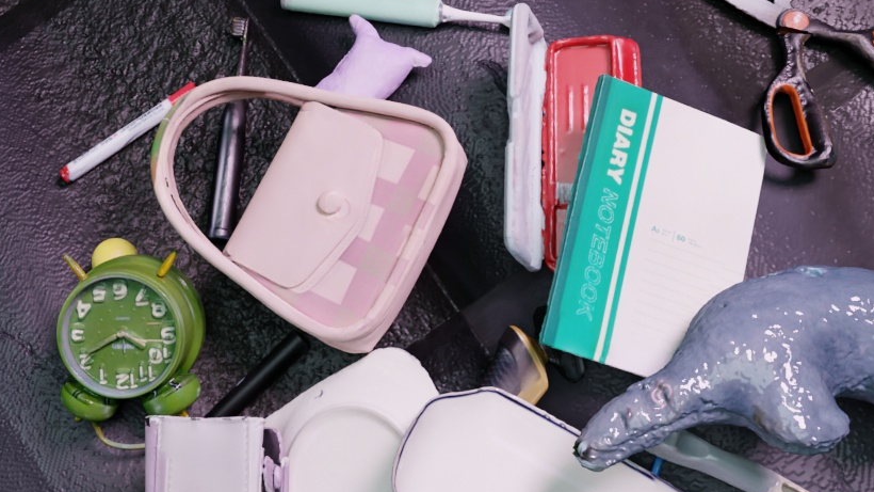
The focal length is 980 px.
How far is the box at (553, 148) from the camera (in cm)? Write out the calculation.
Edges: (532, 11), (528, 270)
Actual size parallel to the image plane ~ 19.8 cm
Apparent size = sqrt((532 - 528)**2 + (270 - 11)**2) = 259 px
Distance = focal length * actual size / apparent size = 980 * 19.8 / 259 = 74.9 cm
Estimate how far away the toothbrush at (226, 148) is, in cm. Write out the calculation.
Edges: (242, 18), (219, 245)
Actual size parallel to the image plane ~ 20.0 cm
Apparent size = sqrt((242 - 219)**2 + (245 - 18)**2) = 228 px
Distance = focal length * actual size / apparent size = 980 * 20.0 / 228 = 86.0 cm
